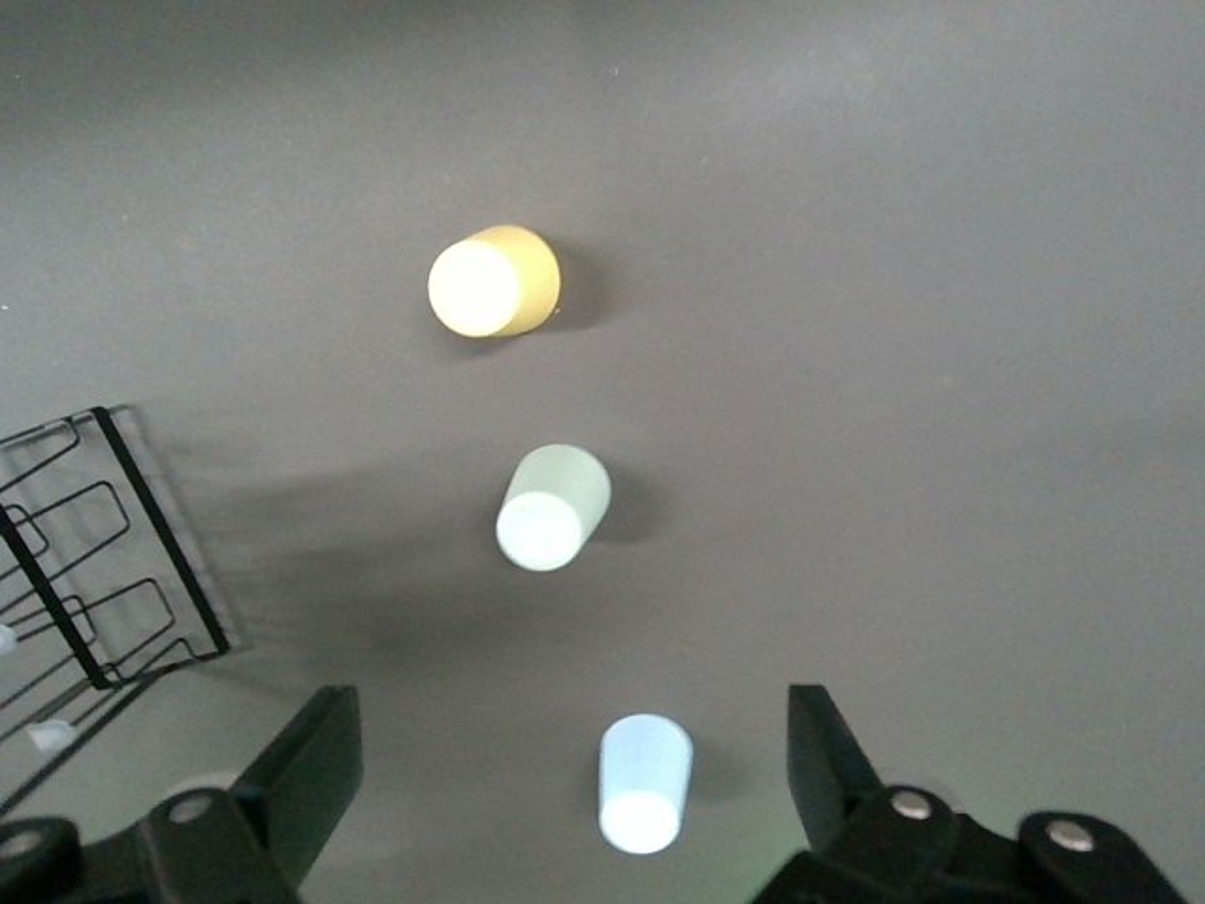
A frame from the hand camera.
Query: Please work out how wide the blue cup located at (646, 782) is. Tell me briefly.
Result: Probably around 73 mm.
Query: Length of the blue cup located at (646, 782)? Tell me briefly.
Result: 106 mm end to end.
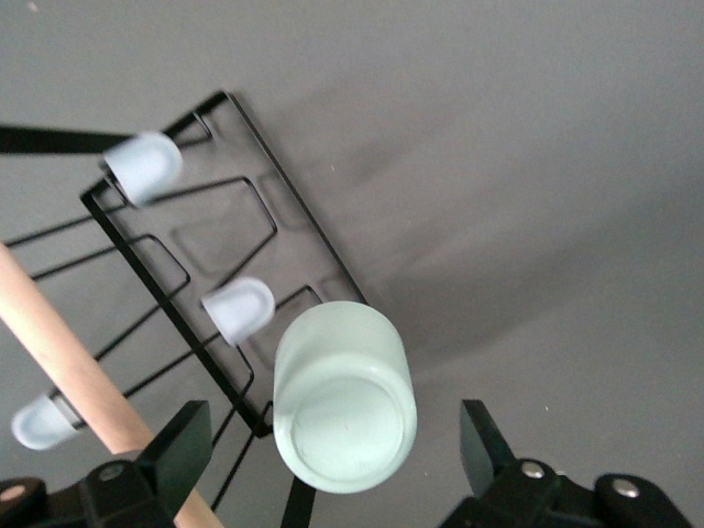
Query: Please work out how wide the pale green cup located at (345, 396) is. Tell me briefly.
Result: Probably around 55 mm.
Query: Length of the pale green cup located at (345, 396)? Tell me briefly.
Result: 89 mm end to end.
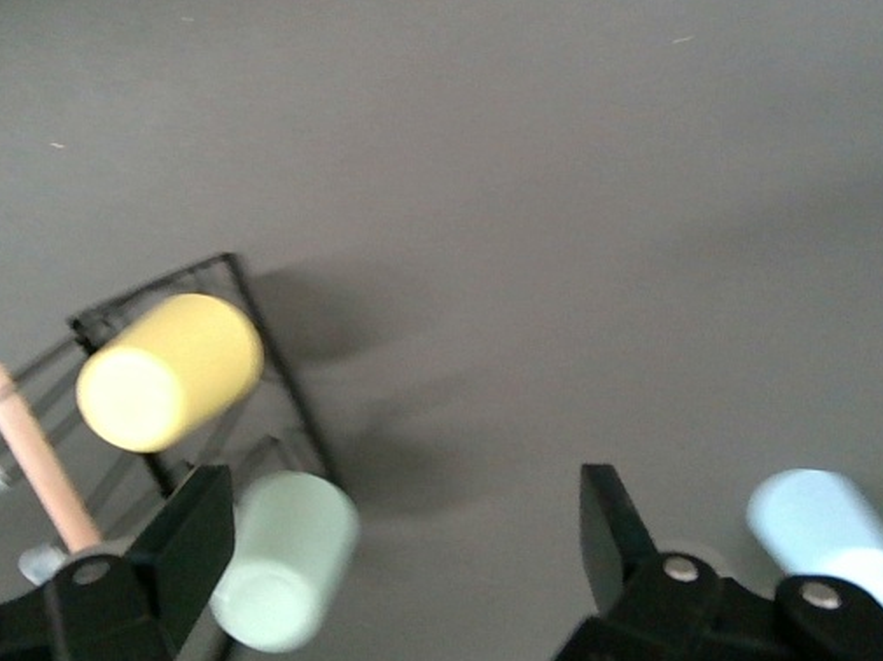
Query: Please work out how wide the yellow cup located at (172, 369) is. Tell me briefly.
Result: Probably around 69 mm.
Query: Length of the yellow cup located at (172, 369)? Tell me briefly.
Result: 117 mm end to end.
